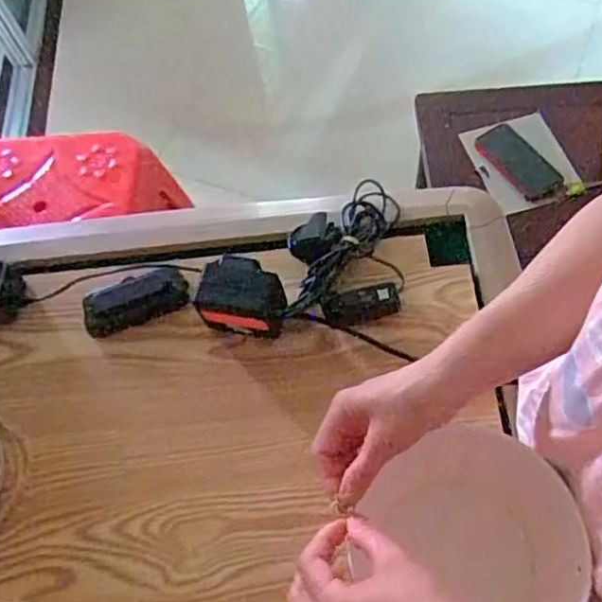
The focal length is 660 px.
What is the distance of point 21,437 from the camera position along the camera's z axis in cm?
67.9

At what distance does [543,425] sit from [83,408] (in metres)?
0.447

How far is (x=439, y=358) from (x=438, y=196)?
0.343 meters

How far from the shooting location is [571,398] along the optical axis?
15.85 inches

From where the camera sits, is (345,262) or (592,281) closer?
(592,281)

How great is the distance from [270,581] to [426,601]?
0.240m

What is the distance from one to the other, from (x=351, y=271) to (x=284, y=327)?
0.091m

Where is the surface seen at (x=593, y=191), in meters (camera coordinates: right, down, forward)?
(0.499, -0.187, 1.085)

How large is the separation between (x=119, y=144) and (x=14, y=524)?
25.08 inches

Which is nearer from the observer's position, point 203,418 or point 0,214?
point 203,418

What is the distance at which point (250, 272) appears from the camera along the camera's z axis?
0.643 metres

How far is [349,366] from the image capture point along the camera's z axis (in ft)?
2.181

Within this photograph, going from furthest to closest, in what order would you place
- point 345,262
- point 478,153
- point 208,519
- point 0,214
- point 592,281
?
point 478,153 > point 0,214 > point 345,262 > point 208,519 > point 592,281

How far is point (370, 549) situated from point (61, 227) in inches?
21.85

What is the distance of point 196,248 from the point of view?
754mm

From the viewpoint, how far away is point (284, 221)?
2.471ft

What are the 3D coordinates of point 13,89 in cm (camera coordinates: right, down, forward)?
(-96.5, -71.8, 226.0)

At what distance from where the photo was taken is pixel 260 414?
66.1 centimetres

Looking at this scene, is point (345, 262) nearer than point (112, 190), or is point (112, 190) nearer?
point (345, 262)

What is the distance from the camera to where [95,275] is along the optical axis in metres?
0.727

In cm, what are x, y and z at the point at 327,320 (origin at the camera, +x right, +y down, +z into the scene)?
(2.8, 1.9, 67.0)

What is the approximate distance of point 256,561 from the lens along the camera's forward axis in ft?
1.964

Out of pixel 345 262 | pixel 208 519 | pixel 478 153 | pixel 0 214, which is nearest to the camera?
pixel 208 519
